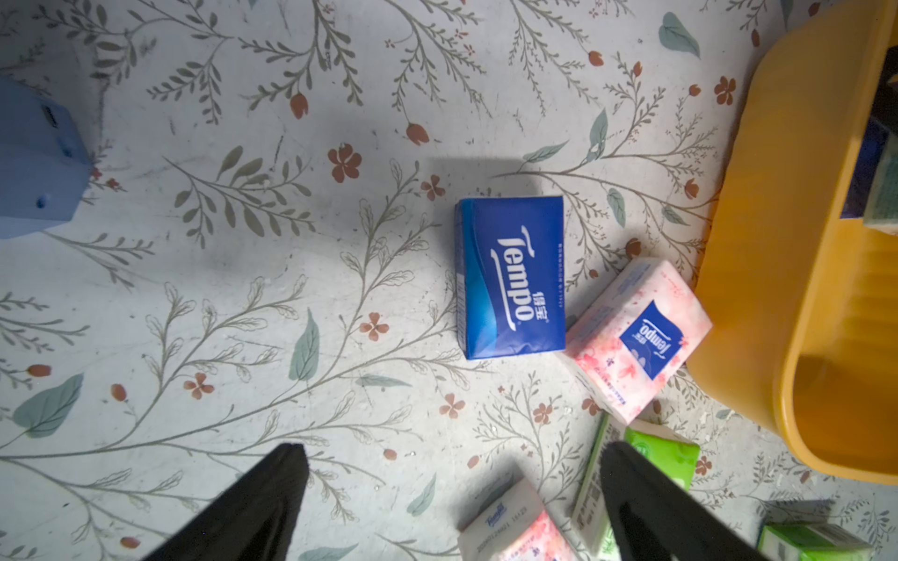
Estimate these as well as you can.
My hand camera: how far up or down to the dark blue packet @ (510, 277) from my aim? Answer: 2.1 centimeters up
In order to align with the dark blue packet @ (510, 277), should the arm translate left or right? Answer: Right
How much further along its pointing direction must the tool tip go to reach the level of the dark blue packet @ (510, 277)? Answer: 7.3 centimeters
